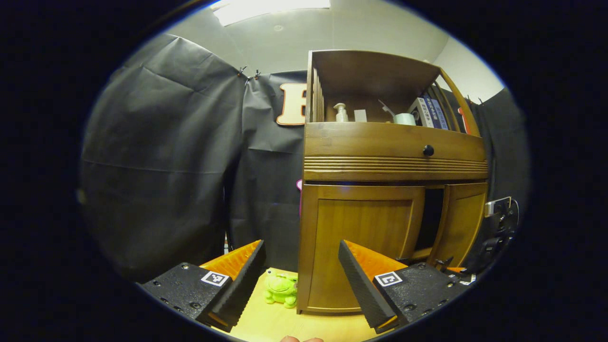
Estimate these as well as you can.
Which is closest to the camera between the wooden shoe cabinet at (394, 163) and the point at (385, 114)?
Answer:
the wooden shoe cabinet at (394, 163)
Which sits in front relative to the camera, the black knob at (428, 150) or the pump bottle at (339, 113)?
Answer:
the black knob
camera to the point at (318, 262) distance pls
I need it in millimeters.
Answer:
296 mm
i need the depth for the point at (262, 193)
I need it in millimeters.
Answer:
708 mm
